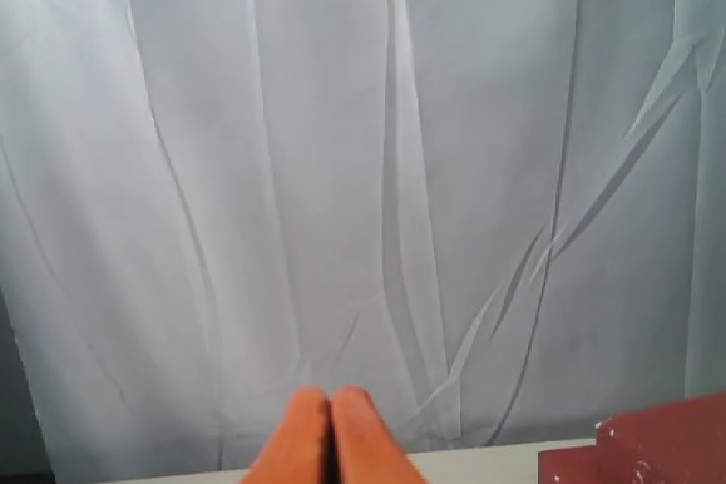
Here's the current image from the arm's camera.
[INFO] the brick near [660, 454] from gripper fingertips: 43.6 cm
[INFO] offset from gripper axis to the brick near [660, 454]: right 24.8 cm; down 21.7 cm
